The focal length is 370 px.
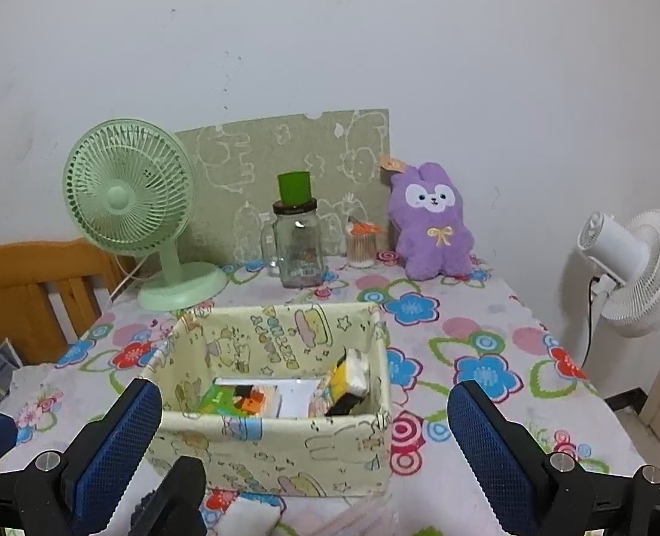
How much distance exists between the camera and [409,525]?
0.726 ft

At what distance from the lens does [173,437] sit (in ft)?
0.736

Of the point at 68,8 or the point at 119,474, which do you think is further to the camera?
the point at 68,8

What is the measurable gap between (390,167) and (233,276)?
355 mm

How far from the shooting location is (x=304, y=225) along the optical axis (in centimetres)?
57.4

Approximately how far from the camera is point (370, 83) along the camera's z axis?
616 mm

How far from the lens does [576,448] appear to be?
0.252m

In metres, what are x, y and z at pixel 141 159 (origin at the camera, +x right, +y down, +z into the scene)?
(-0.253, -0.150, 0.440)

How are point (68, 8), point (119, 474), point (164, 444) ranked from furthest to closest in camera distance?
point (68, 8)
point (164, 444)
point (119, 474)

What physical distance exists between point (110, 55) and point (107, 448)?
77.7 cm

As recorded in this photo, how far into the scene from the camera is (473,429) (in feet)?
0.301

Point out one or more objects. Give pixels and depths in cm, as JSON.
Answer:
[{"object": "yellow fabric storage box", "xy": [282, 451], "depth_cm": 22.1}, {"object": "white tissue pack", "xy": [246, 526], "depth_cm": 21.1}]

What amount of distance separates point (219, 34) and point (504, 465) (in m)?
0.729

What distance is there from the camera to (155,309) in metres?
0.572

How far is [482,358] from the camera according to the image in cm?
39.6

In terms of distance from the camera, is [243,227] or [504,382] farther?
[243,227]

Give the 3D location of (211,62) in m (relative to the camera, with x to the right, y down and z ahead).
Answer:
(-0.212, -0.385, 0.583)

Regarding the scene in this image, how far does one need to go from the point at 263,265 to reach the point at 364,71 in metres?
0.419
